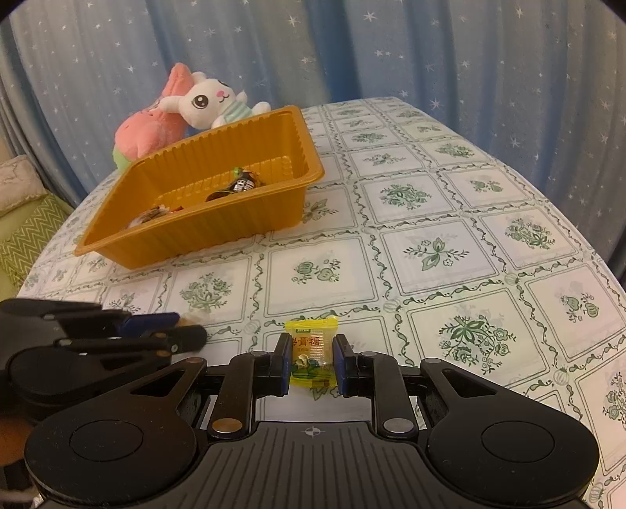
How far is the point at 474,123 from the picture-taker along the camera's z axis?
632mm

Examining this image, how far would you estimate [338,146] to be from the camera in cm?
40.2

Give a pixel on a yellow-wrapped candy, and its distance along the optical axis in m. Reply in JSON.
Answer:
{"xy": [312, 354], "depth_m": 0.130}

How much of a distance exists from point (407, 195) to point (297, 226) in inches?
4.70

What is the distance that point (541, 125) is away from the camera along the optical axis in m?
0.518

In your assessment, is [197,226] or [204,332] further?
[197,226]

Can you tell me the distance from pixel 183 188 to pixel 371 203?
282mm

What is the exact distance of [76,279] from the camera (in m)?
0.310

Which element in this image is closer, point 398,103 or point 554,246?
point 554,246

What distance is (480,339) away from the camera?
0.165 m

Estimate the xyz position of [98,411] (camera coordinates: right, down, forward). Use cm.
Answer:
(-5.2, 3.4, 5.1)

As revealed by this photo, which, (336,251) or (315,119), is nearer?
(336,251)

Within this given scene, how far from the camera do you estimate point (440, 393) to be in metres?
0.067

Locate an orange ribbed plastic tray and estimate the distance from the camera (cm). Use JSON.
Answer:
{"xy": [250, 219], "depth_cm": 26.3}

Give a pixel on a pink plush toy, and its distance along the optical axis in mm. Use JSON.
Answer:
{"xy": [151, 125], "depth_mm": 408}

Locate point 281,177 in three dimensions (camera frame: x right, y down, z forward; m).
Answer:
(-0.038, -0.117, 0.354)

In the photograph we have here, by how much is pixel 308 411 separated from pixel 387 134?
0.401m

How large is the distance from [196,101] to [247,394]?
510mm

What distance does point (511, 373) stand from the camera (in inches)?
5.59

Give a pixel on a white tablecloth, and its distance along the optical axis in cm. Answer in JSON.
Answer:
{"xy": [450, 251], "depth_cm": 22.3}

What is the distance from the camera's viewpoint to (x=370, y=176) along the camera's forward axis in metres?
0.325

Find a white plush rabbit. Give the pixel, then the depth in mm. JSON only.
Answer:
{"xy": [211, 102], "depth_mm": 429}
